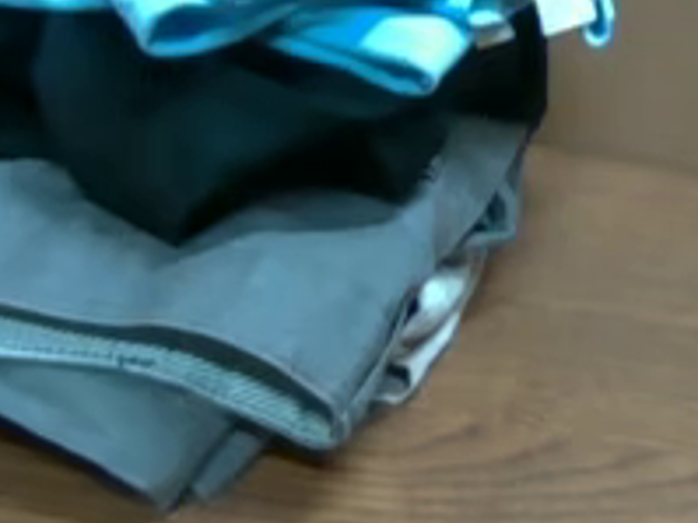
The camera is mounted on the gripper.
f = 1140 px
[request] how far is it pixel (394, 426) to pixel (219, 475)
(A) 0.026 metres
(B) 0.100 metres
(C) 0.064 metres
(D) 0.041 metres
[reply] C
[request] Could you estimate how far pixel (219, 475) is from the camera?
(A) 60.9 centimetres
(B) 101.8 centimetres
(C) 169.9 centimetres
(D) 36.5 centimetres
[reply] D
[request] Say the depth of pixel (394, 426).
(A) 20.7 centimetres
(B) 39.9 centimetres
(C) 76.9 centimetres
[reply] B
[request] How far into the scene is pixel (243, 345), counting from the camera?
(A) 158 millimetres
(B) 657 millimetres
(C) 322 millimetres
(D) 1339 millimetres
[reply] C
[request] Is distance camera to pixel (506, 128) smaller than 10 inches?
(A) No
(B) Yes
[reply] A
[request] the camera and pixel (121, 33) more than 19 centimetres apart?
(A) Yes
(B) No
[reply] A
